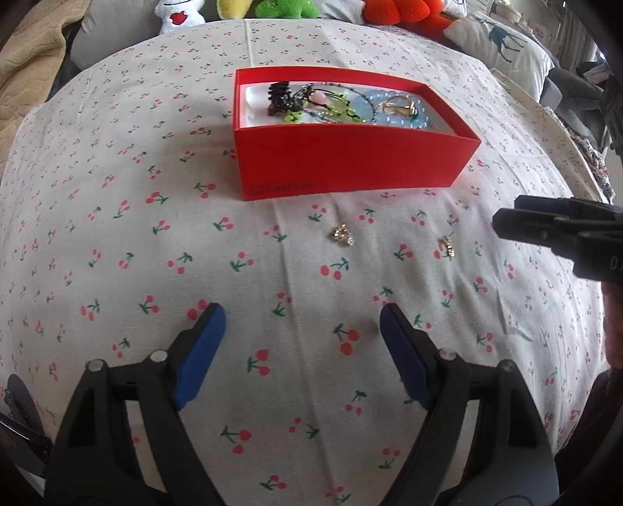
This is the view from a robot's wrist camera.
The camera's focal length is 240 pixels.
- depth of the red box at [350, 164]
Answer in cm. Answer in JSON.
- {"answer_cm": 14.0}
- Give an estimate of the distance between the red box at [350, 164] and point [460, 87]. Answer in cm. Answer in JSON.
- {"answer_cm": 42.5}
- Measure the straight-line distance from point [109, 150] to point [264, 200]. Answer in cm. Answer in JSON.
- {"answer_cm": 18.2}
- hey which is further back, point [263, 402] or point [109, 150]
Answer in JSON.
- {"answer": "point [109, 150]"}
